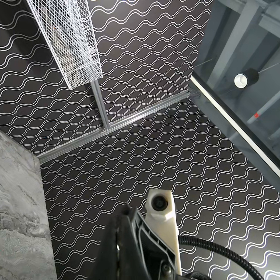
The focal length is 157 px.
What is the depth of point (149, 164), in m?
0.786
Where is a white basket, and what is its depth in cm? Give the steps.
Pixel: (73, 41)
Edge pixels: (48, 46), (92, 25)
Span in pixels = √((92 - 48)² + (46 - 25)²) = 49 px
Real span ≈ 12.3 cm
Depth = focal length × real span / span in pixels = 157 × 12.3 / 49 = 39.4 cm
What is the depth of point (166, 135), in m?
0.853
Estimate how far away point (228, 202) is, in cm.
65.6
